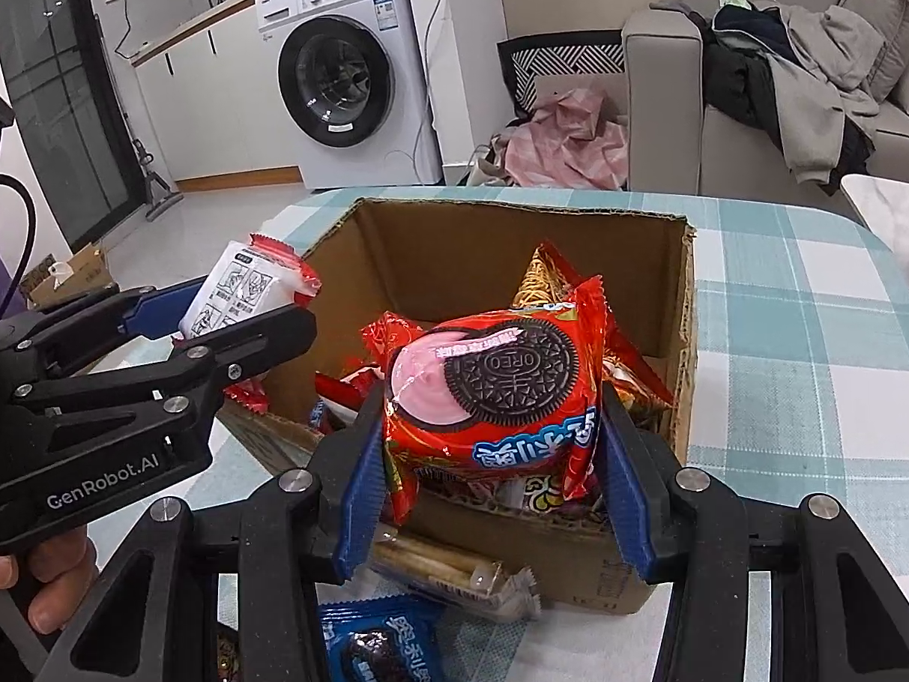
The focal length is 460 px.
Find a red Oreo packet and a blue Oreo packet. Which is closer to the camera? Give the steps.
Red Oreo packet: pixel (485, 396), depth ≈ 9.9 cm
Blue Oreo packet: pixel (381, 646), depth ≈ 13.5 cm
Compare the depths: 9.9 < 13.5
Answer: red Oreo packet
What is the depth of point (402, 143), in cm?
157.6
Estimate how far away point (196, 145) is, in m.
1.97
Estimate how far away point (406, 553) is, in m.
0.14
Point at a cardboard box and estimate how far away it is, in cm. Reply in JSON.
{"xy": [423, 260], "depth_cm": 28.2}
